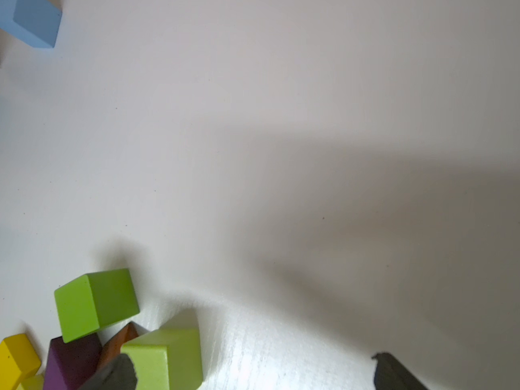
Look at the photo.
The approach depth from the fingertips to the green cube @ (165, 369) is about 2.4 centimetres.
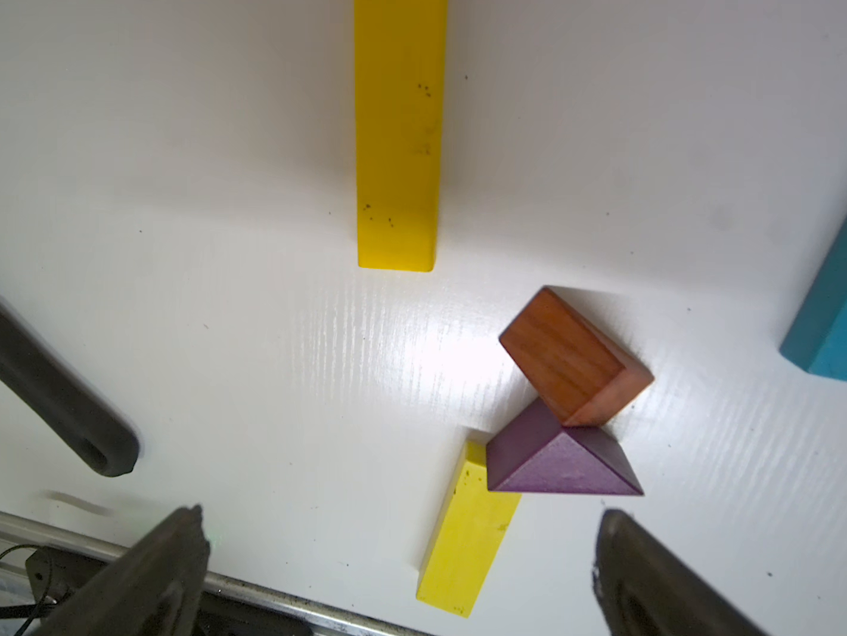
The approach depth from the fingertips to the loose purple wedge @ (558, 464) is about 4.7 centimetres.
